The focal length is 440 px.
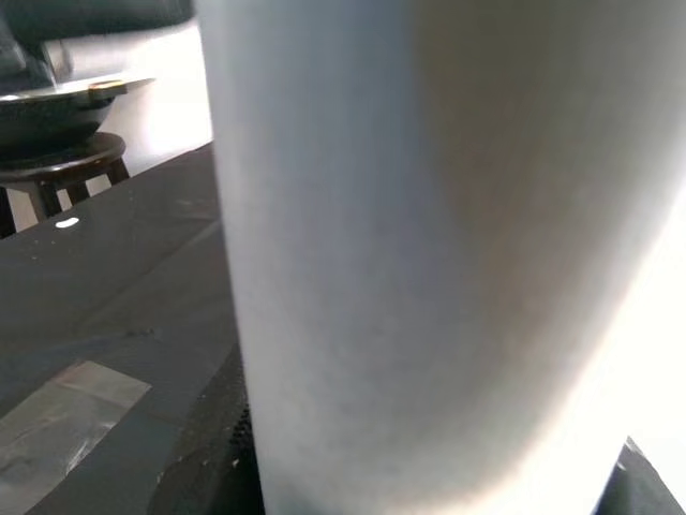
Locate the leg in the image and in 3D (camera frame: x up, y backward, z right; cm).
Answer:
[429, 247], at (0.1, -4.6, 0.9)

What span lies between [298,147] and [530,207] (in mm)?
25

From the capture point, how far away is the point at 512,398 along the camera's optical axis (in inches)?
2.09

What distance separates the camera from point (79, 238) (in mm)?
380

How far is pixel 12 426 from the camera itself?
22.1 centimetres

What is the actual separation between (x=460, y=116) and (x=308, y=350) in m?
0.03

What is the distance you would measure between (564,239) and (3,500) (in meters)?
0.25

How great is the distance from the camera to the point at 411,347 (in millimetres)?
50

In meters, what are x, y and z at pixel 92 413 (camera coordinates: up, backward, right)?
(-0.083, -0.227, -0.134)

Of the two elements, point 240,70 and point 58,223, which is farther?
point 58,223

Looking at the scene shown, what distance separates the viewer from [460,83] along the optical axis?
0.133 feet

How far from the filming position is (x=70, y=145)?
2.615 feet

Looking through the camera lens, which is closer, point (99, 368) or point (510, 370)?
point (510, 370)

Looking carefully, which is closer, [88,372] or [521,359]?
[521,359]

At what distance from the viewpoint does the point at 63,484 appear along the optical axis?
0.643 feet

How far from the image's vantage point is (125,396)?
0.776ft

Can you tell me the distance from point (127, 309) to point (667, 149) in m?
0.32

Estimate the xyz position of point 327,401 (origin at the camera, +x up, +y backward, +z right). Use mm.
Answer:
(-19, -56, -2)
